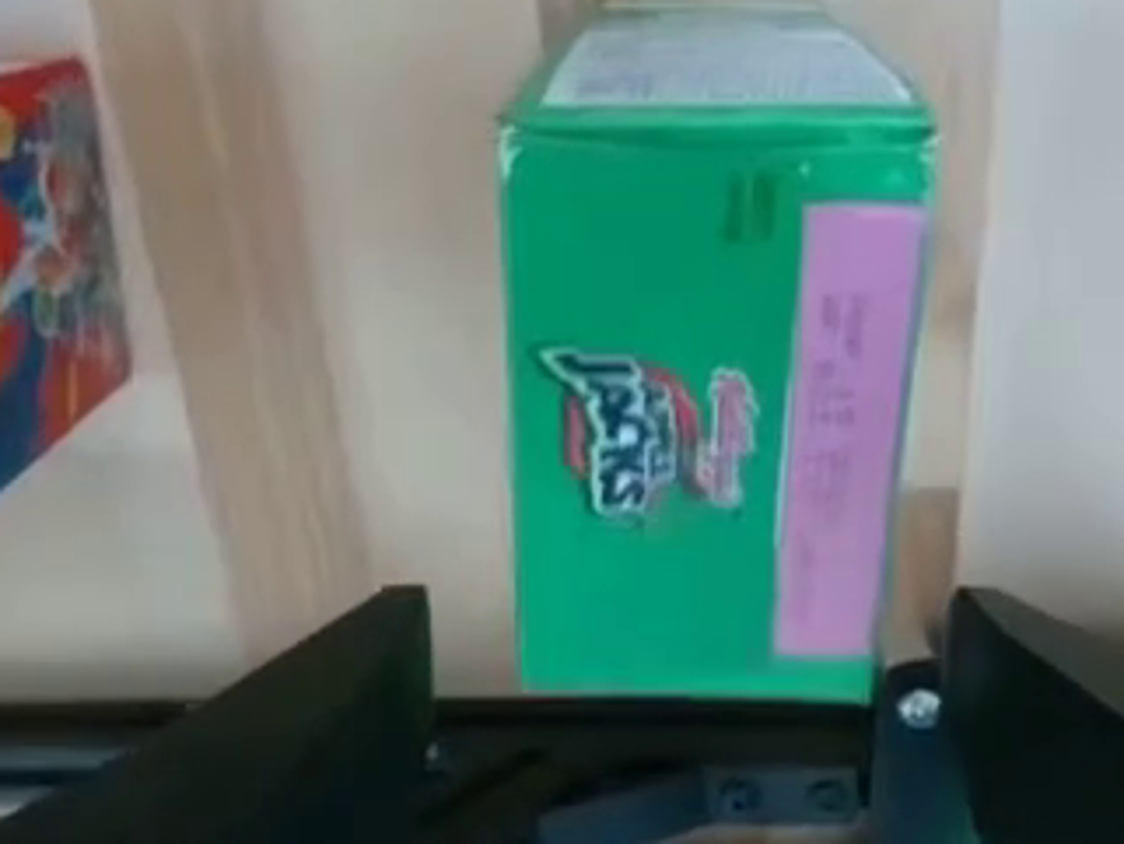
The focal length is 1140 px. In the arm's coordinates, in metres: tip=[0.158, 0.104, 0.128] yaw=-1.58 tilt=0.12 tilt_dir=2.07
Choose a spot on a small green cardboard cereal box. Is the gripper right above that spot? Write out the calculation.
Small green cardboard cereal box: at (709, 334)
Spot straight below the gripper: (706, 532)
Gap right in the picture ≈ -0.001 m
Gap up in the picture ≈ 0.024 m
Picture right, in the arm's axes = (cos(yaw), sin(yaw)) = (cos(-1.58), sin(-1.58)) = (-0.009, -1.000)
Picture up, in the arm's axes = (-sin(yaw), cos(yaw)) = (1.000, -0.009)
Move = gap right * picture right + gap up * picture up = -0.001 * (-0.009, -1.000) + 0.024 * (1.000, -0.009) = (0.024, 0.001) m
New position = tip + move = (0.158, 0.104) + (0.024, 0.001) = (0.182, 0.105) m
Length of the move = sqrt(0.024^2 + 0.001^2) = 0.024 m
Lined up (within 0.02 m)? 0.024 >= 0.02, so no
